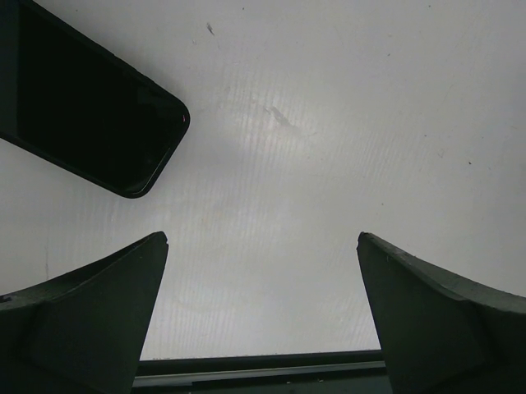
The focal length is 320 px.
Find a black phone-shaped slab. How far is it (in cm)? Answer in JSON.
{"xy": [82, 107], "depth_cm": 18.6}
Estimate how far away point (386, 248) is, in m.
0.120
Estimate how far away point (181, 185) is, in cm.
23.3
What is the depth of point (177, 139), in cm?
21.0
